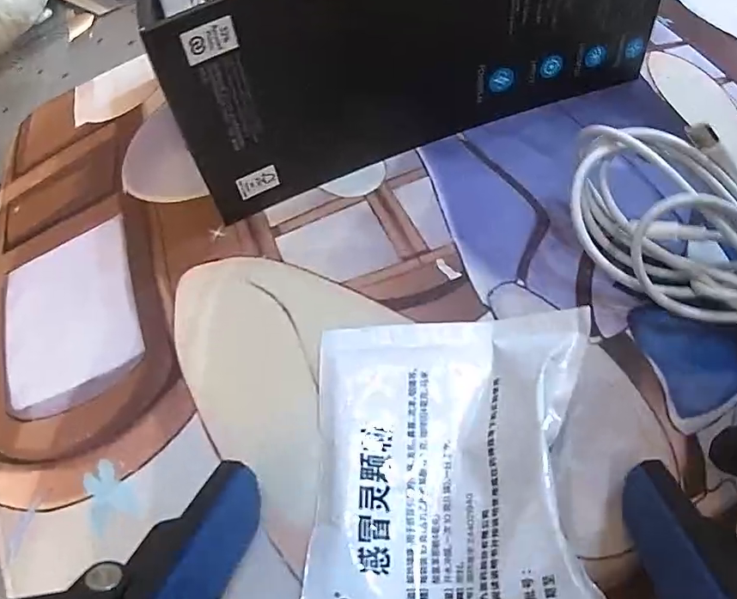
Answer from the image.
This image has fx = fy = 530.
### Need the farther of point column 713, row 169 and point column 272, row 223 from the camera.
point column 272, row 223

### What distance separates point column 88, row 582 from the camera?
6.9 centimeters

### how far point column 412, row 527 from point column 713, row 169
11.7 centimeters

### does the camera sit more than 5.7 centimeters from point column 457, row 329
yes

### Kindly provide the distance between point column 475, row 67 and point column 272, row 223.
8.0 centimeters

### Camera-to-point column 412, row 527 range?
11.1 centimeters

### What is the depth value of point column 475, row 67?
15.3 centimeters

